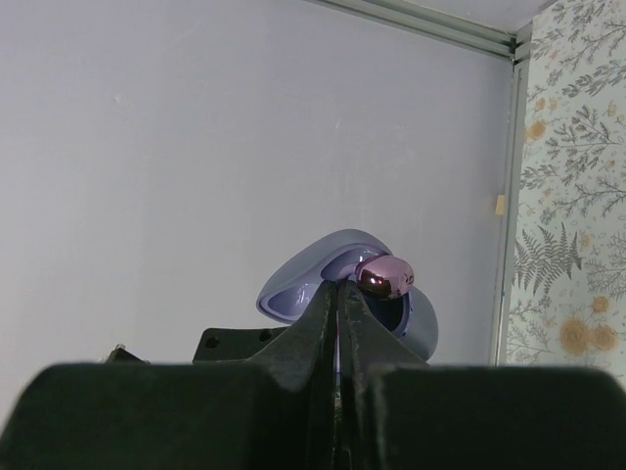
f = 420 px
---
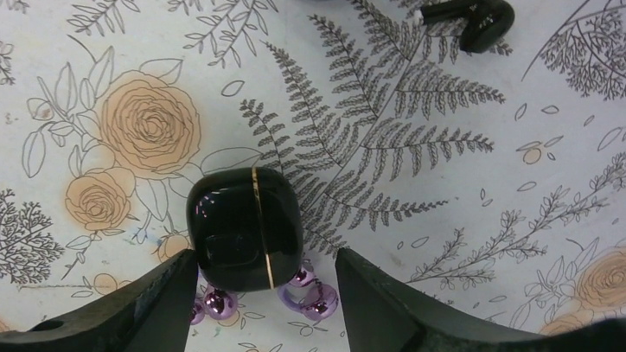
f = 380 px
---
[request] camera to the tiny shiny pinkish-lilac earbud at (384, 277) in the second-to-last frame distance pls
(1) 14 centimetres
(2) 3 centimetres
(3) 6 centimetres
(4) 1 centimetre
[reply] 1
